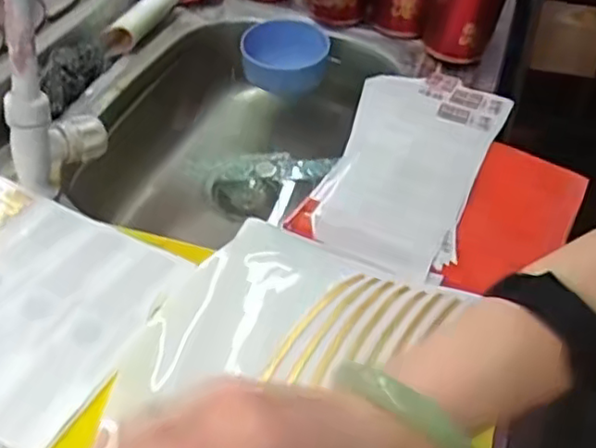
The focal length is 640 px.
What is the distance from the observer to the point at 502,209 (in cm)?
58.0

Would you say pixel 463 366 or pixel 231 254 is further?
pixel 231 254

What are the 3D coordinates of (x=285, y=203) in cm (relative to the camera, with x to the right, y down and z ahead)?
(-1.3, -2.2, 68.3)

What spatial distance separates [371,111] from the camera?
64.1cm

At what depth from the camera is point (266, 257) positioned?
515 millimetres

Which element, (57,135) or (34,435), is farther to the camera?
(57,135)

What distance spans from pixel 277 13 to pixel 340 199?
0.393 m

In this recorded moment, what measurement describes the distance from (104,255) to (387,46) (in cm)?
48.5

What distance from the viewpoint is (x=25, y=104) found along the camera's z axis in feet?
1.677

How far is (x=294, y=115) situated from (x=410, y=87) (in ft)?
0.552

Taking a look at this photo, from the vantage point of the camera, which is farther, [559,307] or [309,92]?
[309,92]

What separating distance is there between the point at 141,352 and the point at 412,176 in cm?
30.4

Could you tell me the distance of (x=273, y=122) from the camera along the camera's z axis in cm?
83.4

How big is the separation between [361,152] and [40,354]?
13.16 inches

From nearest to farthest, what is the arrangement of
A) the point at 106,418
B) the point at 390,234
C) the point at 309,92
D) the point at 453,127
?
the point at 106,418 → the point at 390,234 → the point at 453,127 → the point at 309,92

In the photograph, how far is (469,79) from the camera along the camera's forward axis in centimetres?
76.4

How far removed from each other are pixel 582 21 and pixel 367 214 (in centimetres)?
65.2

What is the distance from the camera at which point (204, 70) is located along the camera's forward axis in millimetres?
932

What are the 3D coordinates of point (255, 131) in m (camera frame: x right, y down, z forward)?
(-0.055, -0.120, 0.836)

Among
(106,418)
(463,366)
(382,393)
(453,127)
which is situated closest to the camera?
(382,393)

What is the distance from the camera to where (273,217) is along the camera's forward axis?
686 mm

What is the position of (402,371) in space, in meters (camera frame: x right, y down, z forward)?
(0.052, 0.074, 0.318)

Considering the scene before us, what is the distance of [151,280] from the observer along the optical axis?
0.488 metres
